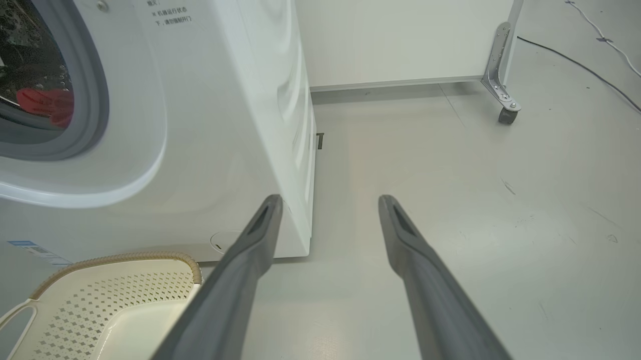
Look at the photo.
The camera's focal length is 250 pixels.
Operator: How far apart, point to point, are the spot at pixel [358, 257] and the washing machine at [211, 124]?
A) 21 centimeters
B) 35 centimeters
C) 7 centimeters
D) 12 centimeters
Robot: B) 35 centimeters
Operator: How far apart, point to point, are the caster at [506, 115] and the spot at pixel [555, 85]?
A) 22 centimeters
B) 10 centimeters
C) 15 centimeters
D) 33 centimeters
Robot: D) 33 centimeters
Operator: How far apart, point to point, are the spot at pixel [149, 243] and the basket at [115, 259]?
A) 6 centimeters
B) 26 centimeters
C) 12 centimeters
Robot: A) 6 centimeters
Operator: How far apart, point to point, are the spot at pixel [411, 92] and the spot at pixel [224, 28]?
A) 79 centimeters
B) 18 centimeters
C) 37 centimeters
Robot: A) 79 centimeters
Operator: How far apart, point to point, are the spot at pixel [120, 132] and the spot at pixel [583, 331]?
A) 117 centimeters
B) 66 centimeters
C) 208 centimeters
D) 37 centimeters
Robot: B) 66 centimeters
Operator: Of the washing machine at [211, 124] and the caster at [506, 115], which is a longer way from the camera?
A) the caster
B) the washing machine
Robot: A) the caster
